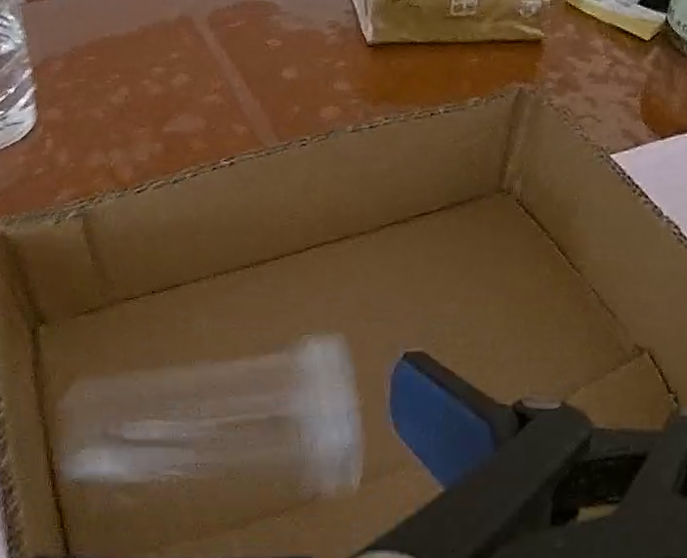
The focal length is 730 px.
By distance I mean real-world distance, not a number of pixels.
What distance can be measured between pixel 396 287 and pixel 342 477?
0.094m

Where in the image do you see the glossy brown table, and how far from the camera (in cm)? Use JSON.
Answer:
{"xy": [180, 40], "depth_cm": 45.8}

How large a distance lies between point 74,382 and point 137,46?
0.270 m

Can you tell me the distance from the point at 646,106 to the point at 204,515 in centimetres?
37.5

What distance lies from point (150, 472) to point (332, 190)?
13.9 cm

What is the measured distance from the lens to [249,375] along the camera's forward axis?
0.932 ft

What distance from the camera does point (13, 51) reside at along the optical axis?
34.5 centimetres

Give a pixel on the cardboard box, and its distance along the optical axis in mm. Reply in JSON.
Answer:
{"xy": [659, 236], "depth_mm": 272}

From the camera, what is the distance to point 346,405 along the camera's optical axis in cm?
28.0

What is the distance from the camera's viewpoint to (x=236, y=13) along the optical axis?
486 mm

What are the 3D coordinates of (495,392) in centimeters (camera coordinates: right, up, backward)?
(6.3, -4.6, -28.8)

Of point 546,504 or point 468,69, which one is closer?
point 546,504

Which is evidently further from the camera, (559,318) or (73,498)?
(559,318)

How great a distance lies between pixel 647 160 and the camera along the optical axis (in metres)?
0.406

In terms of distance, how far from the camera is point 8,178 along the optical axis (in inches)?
14.31

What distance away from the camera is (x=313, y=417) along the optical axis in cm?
27.5

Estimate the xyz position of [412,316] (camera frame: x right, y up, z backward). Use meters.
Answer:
(0.030, -0.016, -0.311)

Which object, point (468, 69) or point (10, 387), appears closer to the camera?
point (10, 387)

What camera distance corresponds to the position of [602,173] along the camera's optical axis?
294 mm
